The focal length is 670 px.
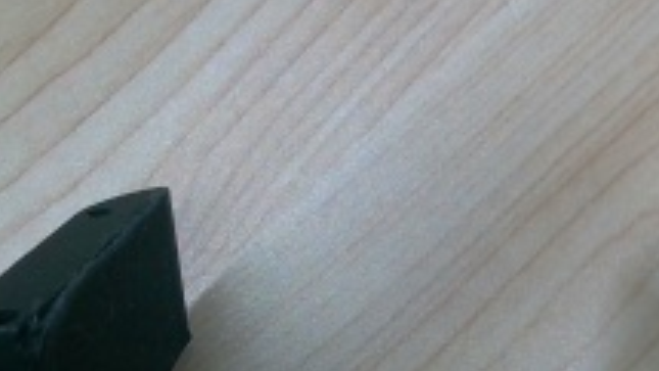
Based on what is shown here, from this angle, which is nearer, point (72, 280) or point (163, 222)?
point (72, 280)

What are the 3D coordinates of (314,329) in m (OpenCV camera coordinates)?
(-0.002, 0.023, 0.103)

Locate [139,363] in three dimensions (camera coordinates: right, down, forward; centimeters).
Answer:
(-2.3, 2.2, 8.1)

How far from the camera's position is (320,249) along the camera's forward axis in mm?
110

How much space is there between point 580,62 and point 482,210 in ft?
0.122

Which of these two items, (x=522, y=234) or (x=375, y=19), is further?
(x=375, y=19)

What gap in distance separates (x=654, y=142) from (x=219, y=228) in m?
0.078

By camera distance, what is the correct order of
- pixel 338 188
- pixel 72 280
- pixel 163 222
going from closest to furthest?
pixel 72 280
pixel 163 222
pixel 338 188

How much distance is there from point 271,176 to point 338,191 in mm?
12

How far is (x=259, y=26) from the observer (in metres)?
0.133

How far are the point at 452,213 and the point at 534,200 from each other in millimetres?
15

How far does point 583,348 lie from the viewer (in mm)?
98

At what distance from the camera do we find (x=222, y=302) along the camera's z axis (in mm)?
107

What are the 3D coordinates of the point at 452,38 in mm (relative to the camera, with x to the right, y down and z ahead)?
(24, -28, 129)

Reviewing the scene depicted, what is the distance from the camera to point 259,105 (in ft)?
0.408

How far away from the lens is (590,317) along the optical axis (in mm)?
100

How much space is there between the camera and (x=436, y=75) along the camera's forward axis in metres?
0.125

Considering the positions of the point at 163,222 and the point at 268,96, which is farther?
the point at 268,96

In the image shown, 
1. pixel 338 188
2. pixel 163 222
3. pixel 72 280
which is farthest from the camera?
pixel 338 188

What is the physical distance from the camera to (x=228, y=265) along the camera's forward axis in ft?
0.359

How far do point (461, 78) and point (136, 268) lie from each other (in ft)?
0.231

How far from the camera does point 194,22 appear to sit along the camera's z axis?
0.441 feet
